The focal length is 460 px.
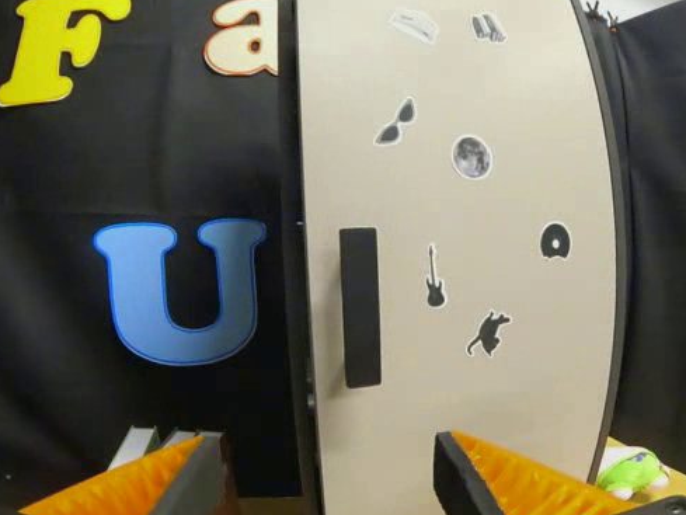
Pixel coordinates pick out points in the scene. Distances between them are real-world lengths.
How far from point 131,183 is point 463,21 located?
0.67 metres

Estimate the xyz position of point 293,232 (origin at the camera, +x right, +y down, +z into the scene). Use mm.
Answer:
(-47, -27, 426)

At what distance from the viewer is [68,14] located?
0.71 m

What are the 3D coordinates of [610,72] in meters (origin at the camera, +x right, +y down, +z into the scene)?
(0.871, -0.653, 1.140)

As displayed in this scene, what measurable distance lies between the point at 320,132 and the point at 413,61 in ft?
0.45

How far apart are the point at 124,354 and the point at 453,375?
64.4 cm

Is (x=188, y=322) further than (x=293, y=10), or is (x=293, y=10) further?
(x=188, y=322)

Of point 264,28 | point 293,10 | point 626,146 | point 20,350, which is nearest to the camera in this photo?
point 293,10

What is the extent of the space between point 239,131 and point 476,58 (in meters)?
0.54

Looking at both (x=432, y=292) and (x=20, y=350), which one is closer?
(x=432, y=292)

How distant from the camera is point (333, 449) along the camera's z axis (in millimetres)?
428

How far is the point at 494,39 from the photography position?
1.441 feet

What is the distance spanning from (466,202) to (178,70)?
27.24 inches

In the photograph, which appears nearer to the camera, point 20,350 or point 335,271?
point 335,271

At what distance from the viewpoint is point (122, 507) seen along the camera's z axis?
0.10 m

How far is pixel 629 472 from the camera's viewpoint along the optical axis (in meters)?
0.61

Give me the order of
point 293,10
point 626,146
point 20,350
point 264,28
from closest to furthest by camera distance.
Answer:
point 293,10 → point 20,350 → point 264,28 → point 626,146

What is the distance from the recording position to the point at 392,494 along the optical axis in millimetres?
445

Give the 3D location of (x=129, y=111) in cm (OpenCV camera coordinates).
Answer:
(-42.3, -32.4, 77.4)

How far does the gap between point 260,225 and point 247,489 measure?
65.5 centimetres

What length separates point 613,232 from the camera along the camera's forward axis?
467 millimetres

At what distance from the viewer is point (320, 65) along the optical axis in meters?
0.41

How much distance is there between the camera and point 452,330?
44.2 cm
